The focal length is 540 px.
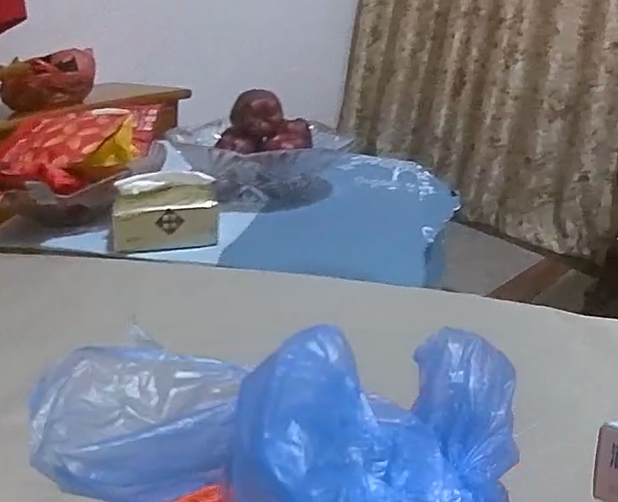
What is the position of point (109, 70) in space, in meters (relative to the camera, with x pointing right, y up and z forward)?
(-0.669, 0.631, 1.669)

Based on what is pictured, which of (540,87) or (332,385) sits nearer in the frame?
(332,385)

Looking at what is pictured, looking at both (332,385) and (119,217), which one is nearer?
(332,385)

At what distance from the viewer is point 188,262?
566 mm

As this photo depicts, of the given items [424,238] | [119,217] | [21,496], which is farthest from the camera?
[424,238]

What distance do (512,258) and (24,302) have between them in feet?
5.989

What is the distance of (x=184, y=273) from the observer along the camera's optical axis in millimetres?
537

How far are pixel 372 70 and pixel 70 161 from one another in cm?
207.2

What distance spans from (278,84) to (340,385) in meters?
2.311

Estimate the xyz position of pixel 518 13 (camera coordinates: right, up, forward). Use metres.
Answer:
(0.801, 1.022, 1.965)

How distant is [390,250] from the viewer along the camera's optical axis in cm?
63.7

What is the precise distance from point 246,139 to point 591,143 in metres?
1.674

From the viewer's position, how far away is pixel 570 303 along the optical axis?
164.4 centimetres

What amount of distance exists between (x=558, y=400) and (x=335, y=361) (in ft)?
1.145

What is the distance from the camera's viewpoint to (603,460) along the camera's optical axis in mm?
172

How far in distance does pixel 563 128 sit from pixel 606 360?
180.8 centimetres

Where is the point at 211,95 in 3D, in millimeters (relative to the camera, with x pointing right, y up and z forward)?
(-385, 614, 2036)

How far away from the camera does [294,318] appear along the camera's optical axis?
0.466 metres

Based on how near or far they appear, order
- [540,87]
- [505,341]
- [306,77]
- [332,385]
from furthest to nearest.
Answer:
[306,77]
[540,87]
[505,341]
[332,385]

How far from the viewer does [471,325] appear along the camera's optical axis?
0.470 metres

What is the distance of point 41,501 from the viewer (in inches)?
10.40

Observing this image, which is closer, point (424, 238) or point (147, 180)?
point (147, 180)

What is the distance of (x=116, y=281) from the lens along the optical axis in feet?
1.699
